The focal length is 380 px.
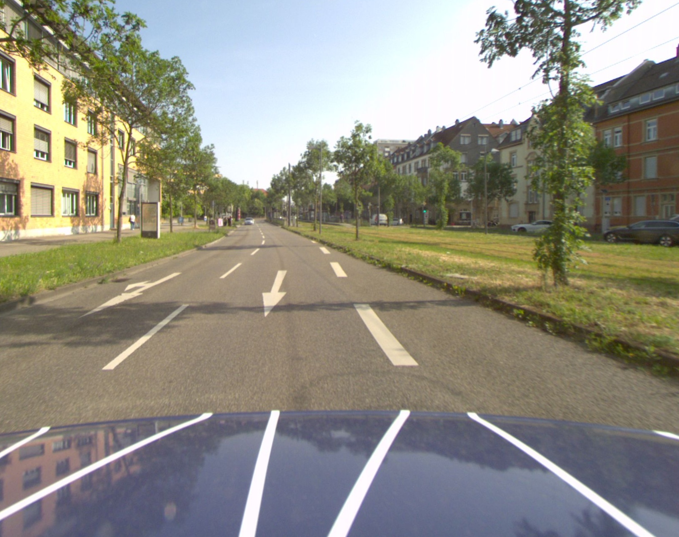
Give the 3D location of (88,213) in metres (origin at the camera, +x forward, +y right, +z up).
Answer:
(27.86, -20.41, 4.27)

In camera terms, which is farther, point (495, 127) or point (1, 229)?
point (495, 127)

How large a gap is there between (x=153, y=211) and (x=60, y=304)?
677 inches

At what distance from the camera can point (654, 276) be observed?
11464 millimetres

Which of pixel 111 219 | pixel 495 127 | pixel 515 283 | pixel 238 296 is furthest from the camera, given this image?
pixel 495 127

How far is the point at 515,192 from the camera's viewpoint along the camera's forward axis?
5873cm

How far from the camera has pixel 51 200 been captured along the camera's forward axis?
72.2 ft

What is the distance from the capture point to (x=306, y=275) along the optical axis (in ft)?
35.7

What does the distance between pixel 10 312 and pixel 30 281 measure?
106 inches

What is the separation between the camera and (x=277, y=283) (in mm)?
9547

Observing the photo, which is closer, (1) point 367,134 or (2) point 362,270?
(2) point 362,270

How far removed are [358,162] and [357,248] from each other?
4.73m

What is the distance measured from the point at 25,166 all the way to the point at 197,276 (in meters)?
17.0

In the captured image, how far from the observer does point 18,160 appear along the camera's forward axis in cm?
1801

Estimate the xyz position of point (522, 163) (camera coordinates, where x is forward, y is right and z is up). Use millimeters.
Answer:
(56541, 24537, 14790)

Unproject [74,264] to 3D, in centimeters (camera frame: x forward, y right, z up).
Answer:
(1043, -799, 6)

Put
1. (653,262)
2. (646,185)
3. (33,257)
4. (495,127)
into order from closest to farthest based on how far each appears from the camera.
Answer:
(33,257)
(653,262)
(646,185)
(495,127)

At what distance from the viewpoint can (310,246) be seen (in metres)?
21.0

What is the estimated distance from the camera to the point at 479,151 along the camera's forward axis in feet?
252

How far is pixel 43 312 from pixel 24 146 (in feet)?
62.1

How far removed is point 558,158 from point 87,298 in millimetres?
9528

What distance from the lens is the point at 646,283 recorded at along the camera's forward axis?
1032 centimetres

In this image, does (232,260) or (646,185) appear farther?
(646,185)
